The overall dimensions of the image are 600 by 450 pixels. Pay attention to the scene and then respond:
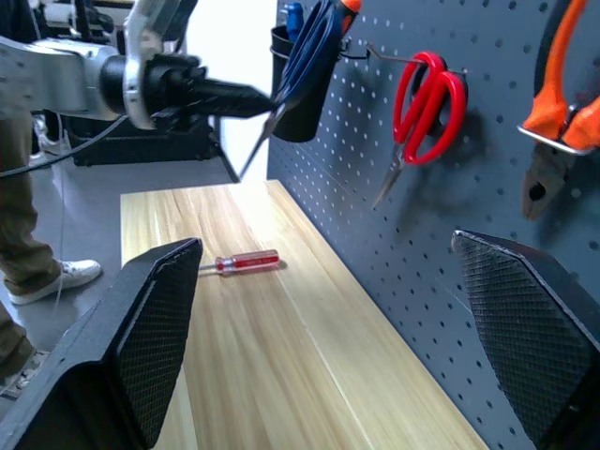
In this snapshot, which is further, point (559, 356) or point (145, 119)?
point (145, 119)

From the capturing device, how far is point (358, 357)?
1.265 feet

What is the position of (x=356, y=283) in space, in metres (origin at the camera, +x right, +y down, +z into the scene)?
(0.080, 0.081, 0.489)

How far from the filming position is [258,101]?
1.011 feet

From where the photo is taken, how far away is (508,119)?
0.257 meters

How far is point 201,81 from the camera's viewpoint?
295mm

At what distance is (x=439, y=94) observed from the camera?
0.894ft

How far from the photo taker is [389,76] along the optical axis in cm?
37.2

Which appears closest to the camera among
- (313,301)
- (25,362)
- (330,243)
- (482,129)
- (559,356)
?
(559,356)

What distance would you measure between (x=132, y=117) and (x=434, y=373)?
373mm

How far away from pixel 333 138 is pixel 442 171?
214mm

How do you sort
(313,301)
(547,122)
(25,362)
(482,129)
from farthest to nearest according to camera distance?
(25,362), (313,301), (482,129), (547,122)

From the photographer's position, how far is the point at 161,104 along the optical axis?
297 mm

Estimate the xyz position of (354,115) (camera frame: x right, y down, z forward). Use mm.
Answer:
(71, -129, 443)

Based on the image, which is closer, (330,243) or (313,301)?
(313,301)

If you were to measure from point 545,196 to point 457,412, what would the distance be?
22.7 cm

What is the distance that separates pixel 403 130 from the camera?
1.040 ft

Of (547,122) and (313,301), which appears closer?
(547,122)

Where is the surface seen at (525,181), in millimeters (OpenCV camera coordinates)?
(146, -26, 233)

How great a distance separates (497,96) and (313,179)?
0.350 meters

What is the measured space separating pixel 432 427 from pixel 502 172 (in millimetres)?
231

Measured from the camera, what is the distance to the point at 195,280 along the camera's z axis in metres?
0.096
